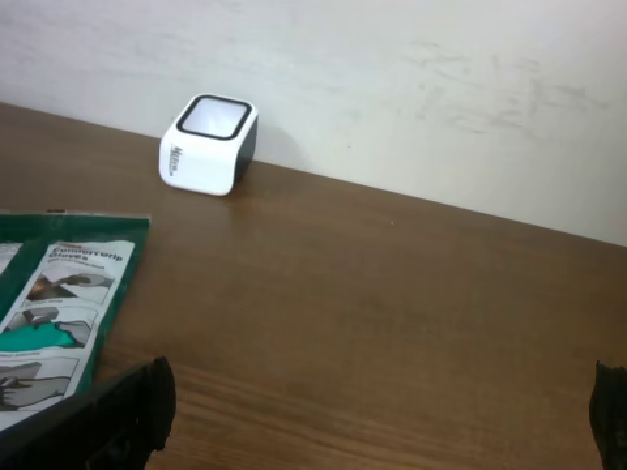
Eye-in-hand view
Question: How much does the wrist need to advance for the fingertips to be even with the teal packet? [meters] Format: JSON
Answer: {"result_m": 0.220}

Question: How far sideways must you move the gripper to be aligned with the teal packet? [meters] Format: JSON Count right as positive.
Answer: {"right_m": -0.261}

